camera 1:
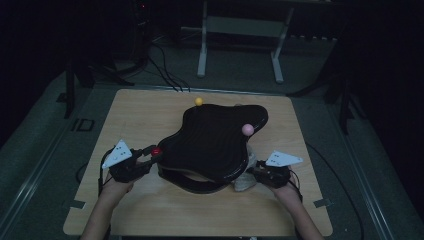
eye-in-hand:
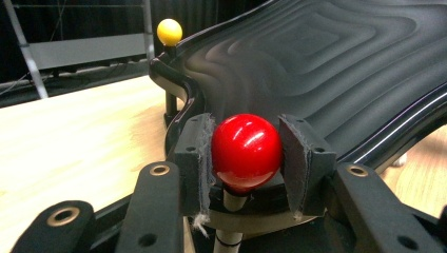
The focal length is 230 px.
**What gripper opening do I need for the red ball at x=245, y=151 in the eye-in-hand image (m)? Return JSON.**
{"estimate_m": 0.031}

